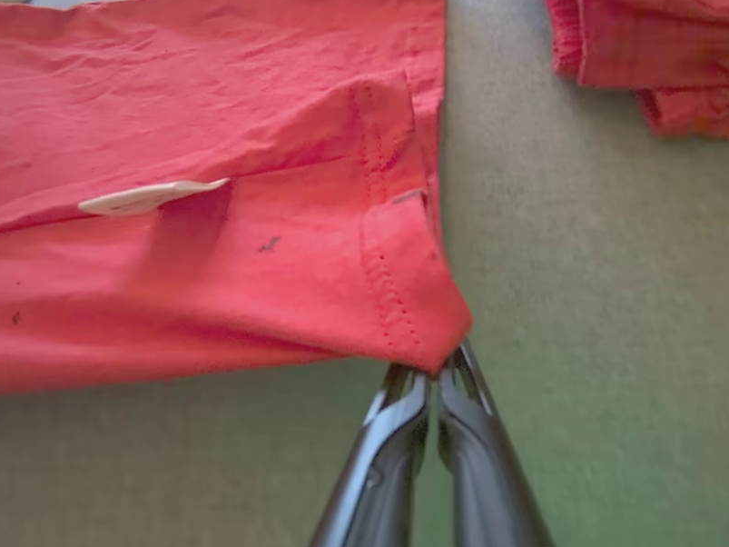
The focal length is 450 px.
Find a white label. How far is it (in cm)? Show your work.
Pixel: (149, 198)
Opposite edges: (85, 213), (229, 180)
Size in pixels = sqrt((229 - 85)^2 + (213 - 180)^2) = 148 px
Real size: about 5.3 cm
Depth = focal length * real size / size in pixels = 450 * 5.3 / 148 = 16.1 cm
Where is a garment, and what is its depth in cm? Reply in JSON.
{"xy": [118, 120], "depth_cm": 19.7}
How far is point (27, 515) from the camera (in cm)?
13.8
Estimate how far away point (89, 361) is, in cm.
13.4
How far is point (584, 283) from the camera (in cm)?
15.1
